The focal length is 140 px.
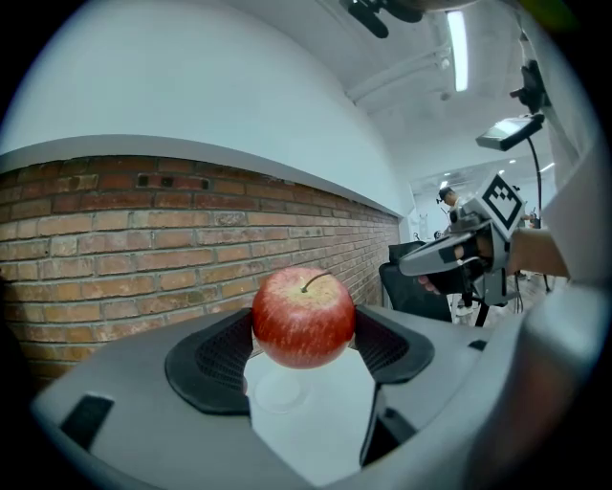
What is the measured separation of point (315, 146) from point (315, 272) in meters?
0.672

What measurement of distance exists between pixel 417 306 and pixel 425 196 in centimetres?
508.6

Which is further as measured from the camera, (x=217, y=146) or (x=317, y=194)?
(x=317, y=194)

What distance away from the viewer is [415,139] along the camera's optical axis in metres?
2.150

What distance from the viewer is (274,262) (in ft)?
1.811

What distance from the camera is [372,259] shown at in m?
1.281

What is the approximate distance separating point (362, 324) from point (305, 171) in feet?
1.814

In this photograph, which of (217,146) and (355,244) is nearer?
(217,146)

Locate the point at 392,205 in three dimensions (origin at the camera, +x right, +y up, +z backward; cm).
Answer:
(112.5, 47.5, -166.1)

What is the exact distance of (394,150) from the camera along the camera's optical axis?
244.7cm

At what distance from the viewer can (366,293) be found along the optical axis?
1.128 meters

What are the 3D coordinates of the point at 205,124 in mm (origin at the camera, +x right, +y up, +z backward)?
(-258, 304, -266)

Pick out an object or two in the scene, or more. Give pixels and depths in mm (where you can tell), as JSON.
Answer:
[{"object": "clear plate", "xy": [280, 390]}, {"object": "apple", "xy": [304, 318], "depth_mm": 71}]

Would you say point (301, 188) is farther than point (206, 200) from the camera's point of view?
Yes

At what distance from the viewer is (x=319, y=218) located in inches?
30.54

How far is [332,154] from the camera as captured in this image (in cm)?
69.3

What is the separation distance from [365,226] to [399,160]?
7.901 ft

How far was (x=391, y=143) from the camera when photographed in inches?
96.12
